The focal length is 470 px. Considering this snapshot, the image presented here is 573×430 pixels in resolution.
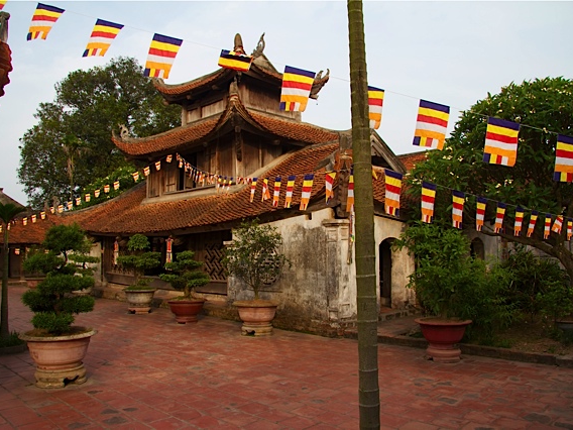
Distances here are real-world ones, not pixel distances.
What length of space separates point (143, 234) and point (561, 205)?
1172cm

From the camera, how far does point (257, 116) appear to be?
49.4 ft

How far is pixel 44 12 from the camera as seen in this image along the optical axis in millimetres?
6271

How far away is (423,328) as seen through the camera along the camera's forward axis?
25.3ft

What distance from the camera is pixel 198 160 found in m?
15.7

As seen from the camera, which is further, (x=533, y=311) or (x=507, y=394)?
(x=533, y=311)

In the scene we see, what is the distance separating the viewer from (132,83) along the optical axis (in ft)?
105

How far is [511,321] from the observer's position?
29.7 ft

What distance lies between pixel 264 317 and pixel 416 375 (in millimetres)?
4049

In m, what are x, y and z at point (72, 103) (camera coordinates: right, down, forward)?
(-14.49, -7.53, 31.44)

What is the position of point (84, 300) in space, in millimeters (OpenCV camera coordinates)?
(-2963, 1249, 6815)

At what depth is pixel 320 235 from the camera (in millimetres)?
10299

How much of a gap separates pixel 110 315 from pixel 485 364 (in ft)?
34.1

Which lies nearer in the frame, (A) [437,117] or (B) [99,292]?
(A) [437,117]

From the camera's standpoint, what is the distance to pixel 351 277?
10059mm

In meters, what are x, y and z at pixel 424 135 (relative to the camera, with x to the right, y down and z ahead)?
(2.17, -1.25, 7.35)

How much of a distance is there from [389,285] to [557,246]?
14.1 ft

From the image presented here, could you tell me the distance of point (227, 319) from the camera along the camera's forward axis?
12596 mm

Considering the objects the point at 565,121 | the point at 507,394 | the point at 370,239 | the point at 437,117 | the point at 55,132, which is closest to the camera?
the point at 370,239

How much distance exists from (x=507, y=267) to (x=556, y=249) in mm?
1124

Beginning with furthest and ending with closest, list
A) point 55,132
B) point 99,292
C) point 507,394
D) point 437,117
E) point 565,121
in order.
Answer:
point 55,132, point 99,292, point 565,121, point 437,117, point 507,394

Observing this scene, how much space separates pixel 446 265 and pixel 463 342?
1.43 metres
